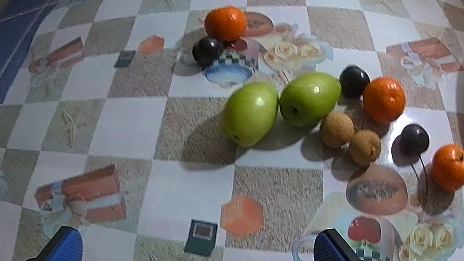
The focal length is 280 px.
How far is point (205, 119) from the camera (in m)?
0.23
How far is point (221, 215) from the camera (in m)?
0.19
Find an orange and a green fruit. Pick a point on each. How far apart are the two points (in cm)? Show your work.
Orange: at (384, 96), depth ≈ 17.1 cm
Green fruit: at (250, 111), depth ≈ 18.6 cm
Gap in the image plane ≈ 10.4 cm
Depth gap = 18.6 − 17.1 = 1.5 cm
Total distance = √(gap in the image plane² + depth gap²) = √(10.4² + 1.5²) = 10.5 cm
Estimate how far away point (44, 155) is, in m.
0.26
